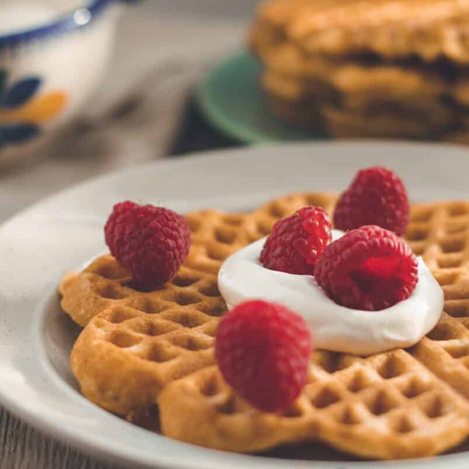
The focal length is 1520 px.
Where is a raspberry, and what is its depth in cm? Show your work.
Position in the image: (264, 353)
Edges: (247, 301), (282, 409)
Size in the image = √((282 − 247)² + (409 − 301)²) = 114 px
Real size ≈ 2.6 cm
Depth = focal length × real size / size in the image = 1520 × 2.6 / 114 = 34.7 cm
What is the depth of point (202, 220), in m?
0.44
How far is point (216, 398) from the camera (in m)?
0.35
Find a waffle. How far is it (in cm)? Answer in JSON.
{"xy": [328, 411], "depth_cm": 35.2}
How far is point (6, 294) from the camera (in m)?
0.41
